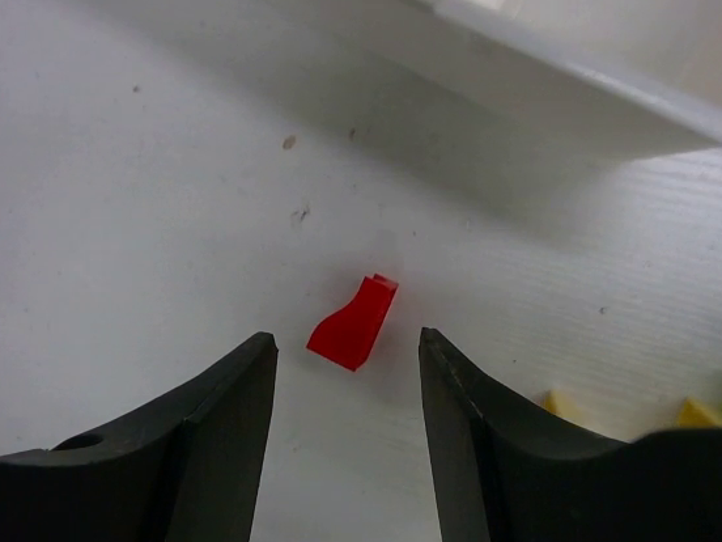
At what distance from the camera does the spot at (x=629, y=79) appear?
158mm
Can you tell if the spot at (x=390, y=67) is more than 85mm away from the camera?
yes
camera to the spot at (x=597, y=180) distance pls
165mm
Could you work out the distance between the spot at (x=629, y=79) and the spot at (x=246, y=433)?
151mm
